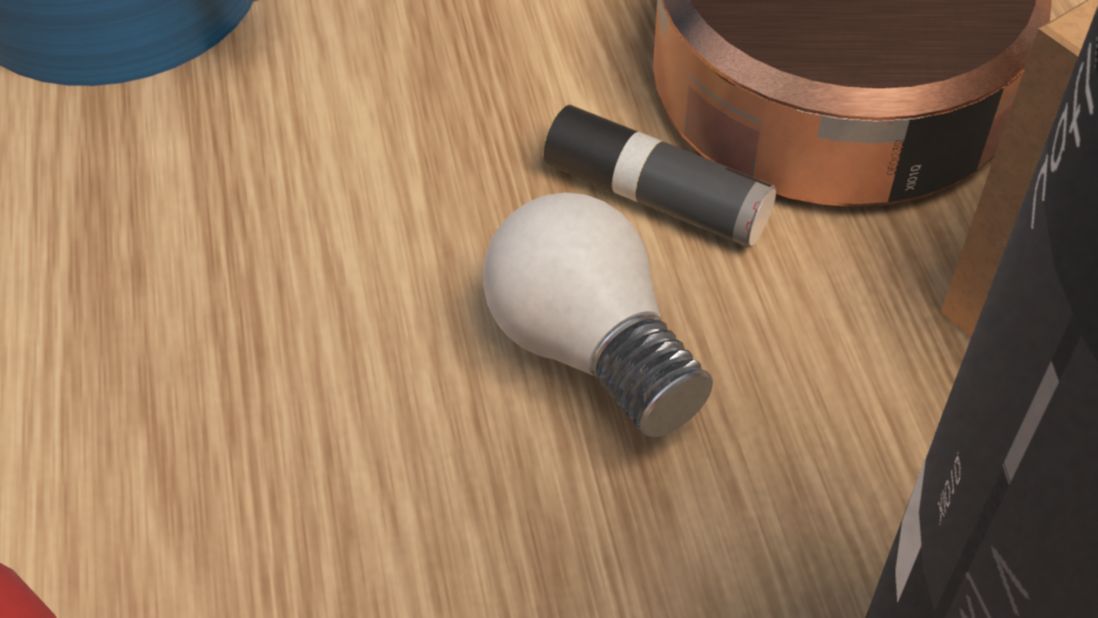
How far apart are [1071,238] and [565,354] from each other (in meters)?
0.16

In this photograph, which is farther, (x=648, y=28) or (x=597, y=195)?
(x=648, y=28)

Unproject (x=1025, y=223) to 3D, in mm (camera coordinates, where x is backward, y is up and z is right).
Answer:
(-136, 8, 45)

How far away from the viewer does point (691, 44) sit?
0.30m

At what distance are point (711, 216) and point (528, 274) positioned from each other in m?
0.05

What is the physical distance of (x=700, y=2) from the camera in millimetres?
302

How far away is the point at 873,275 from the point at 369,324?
0.11 metres

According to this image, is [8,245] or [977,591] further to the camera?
[8,245]

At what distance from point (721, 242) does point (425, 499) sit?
87 mm

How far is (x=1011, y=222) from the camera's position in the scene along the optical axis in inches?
10.32

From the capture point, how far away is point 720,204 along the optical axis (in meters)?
0.30

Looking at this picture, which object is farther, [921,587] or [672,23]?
[672,23]

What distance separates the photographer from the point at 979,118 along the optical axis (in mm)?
295

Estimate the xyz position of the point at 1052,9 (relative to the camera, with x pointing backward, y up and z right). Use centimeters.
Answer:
(-35.2, 7.4, 12.5)

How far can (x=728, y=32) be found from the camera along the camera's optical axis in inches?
11.65

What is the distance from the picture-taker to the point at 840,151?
0.967ft

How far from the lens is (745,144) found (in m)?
0.30

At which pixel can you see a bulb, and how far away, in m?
(592, 306), 0.263 m
